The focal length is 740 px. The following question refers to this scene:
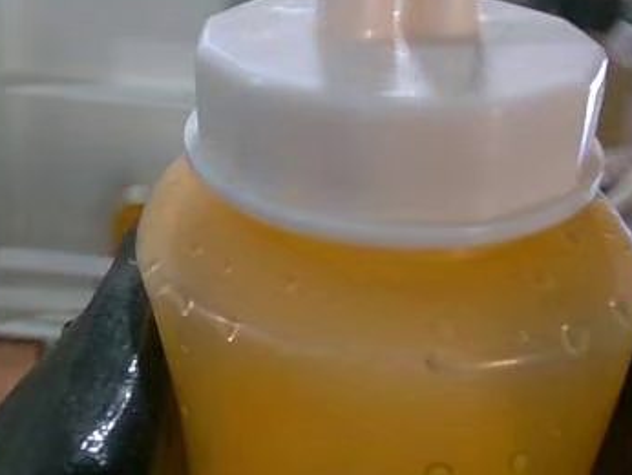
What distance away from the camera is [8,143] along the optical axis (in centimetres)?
92.0

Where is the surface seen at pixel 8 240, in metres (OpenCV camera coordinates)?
(-0.404, 0.004, 0.961)

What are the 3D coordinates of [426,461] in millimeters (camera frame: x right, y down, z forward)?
(9, 19, 63)

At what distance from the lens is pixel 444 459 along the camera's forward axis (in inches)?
2.46

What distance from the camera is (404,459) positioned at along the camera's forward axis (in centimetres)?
6.3

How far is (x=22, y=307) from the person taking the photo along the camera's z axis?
967 mm

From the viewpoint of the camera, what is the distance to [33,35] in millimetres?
890

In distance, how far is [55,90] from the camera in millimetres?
902

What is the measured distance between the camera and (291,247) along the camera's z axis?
62mm

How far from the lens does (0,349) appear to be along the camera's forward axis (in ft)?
3.486

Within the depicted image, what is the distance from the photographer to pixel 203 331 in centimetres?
6.2

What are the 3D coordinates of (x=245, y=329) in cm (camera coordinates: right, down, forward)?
(-0.6, 0.7, 6.0)
